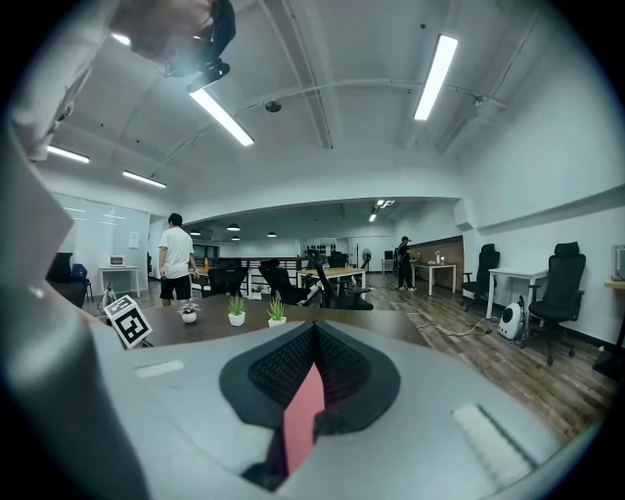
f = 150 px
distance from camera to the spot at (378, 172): 2.482 metres.
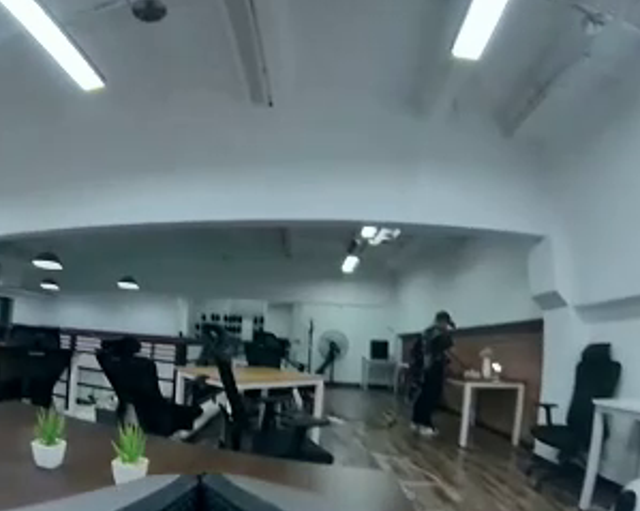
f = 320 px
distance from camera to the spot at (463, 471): 2.497 metres.
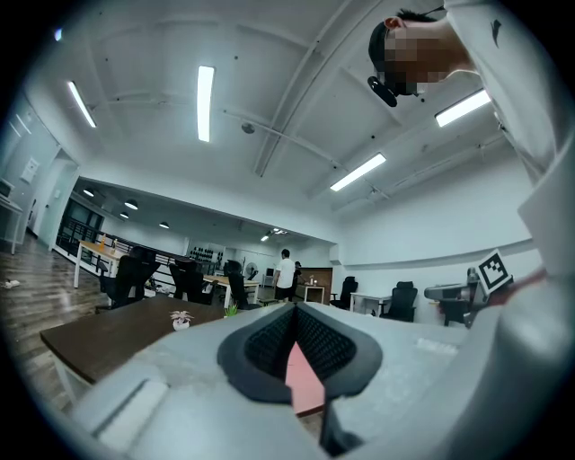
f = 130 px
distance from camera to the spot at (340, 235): 3.928 metres.
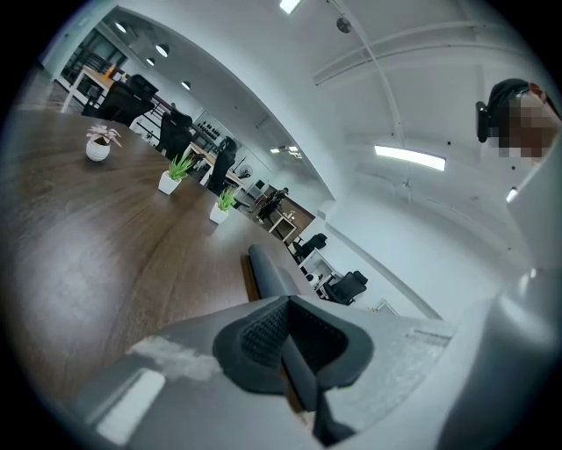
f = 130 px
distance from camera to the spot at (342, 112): 2.230 metres.
